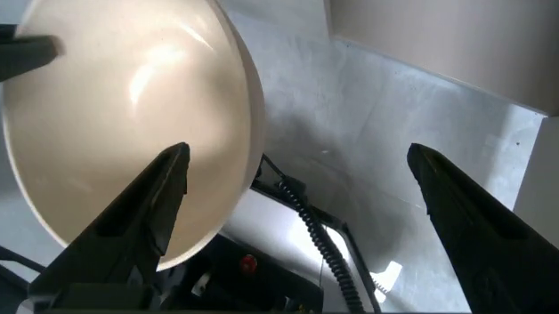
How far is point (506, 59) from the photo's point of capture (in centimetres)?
49.0

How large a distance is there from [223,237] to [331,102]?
1.255 feet

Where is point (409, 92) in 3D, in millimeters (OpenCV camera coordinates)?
(280, -139, 642)

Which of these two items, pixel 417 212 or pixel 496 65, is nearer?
pixel 496 65

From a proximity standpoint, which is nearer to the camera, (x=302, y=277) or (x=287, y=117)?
(x=302, y=277)

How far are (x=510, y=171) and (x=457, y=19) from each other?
1.091 ft

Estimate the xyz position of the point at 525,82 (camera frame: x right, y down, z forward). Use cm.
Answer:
(40.3, -12.2, 48.6)

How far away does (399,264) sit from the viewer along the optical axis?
2.194 feet

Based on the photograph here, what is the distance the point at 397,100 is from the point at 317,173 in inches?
9.38

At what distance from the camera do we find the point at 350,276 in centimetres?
44.9

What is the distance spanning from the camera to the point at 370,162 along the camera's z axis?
2.202 ft

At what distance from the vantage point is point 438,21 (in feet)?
1.67

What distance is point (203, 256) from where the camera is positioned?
50.5 cm

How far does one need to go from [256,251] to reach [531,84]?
52.6 cm

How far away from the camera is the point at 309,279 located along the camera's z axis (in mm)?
470

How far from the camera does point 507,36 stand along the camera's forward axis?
0.49 m

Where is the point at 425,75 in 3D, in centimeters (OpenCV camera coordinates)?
(31.2, -17.4, 63.2)

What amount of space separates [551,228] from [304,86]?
49.9 centimetres

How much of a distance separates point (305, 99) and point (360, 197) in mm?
261

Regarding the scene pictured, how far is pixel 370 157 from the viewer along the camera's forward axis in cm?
67.0

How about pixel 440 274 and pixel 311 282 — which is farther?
pixel 440 274
